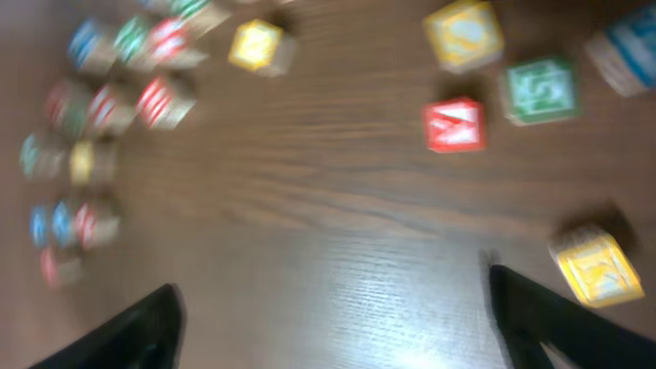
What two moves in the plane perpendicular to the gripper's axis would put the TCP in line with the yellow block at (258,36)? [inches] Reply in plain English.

In the gripper frame, pointing the fingers straight at the yellow block at (258,36) calls for a shift of 2.1 inches left and 2.7 inches up.

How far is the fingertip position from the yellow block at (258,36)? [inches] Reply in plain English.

The yellow block at (258,36) sits 8.9 inches from the gripper's fingertips.

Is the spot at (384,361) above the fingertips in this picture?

No.

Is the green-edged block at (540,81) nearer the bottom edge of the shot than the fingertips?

No.

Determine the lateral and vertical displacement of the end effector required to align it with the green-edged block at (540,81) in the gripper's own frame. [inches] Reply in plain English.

To line the gripper up with the green-edged block at (540,81) in its own frame, it should move 4.8 inches right and 1.8 inches up.

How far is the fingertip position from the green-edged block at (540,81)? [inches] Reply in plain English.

The green-edged block at (540,81) sits 7.2 inches from the gripper's fingertips.

